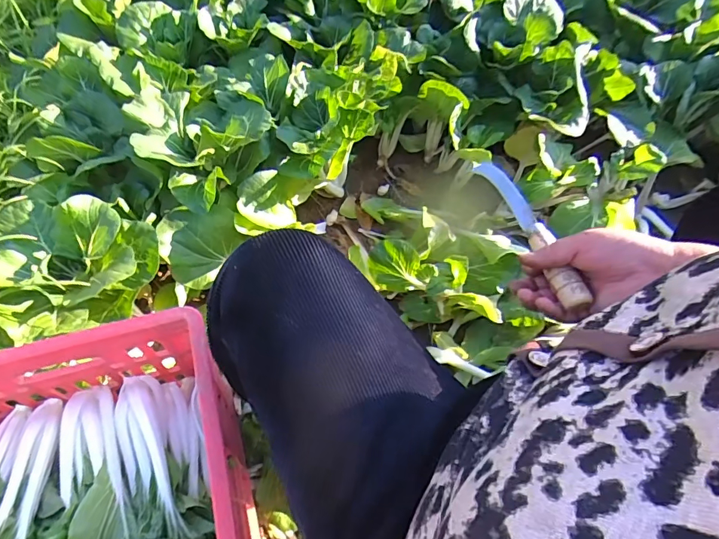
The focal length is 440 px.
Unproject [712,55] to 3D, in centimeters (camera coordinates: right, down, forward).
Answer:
(68.9, -42.0, 93.7)

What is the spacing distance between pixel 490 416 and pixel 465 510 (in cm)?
9.0

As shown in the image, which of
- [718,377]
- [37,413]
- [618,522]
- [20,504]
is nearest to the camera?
[618,522]

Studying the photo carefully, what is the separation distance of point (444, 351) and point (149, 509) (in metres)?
0.488

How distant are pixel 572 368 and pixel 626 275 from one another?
0.727 ft

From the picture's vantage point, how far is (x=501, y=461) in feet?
0.597

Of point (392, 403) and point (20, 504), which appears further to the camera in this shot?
point (20, 504)

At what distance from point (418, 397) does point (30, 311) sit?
59.2 centimetres

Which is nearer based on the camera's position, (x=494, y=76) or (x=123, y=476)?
(x=123, y=476)

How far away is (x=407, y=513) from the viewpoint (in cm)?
30.7

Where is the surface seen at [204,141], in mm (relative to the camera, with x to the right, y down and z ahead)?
(-248, -204, 682)

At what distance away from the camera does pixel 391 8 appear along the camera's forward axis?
0.931 metres

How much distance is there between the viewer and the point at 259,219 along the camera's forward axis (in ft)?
2.294

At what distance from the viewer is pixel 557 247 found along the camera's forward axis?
1.386ft

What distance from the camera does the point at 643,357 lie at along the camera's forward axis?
0.637 feet

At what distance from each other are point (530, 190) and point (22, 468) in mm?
878

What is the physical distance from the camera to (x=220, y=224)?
0.700m

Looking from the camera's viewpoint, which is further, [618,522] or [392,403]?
[392,403]

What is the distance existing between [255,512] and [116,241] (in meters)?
0.456

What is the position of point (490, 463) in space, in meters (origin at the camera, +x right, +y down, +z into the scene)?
(0.053, 0.080, 0.188)

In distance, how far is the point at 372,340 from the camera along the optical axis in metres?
0.353

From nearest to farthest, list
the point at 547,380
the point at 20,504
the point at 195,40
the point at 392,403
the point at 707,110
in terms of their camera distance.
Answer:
the point at 547,380
the point at 392,403
the point at 20,504
the point at 195,40
the point at 707,110

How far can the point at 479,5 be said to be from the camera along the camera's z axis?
90.6 centimetres
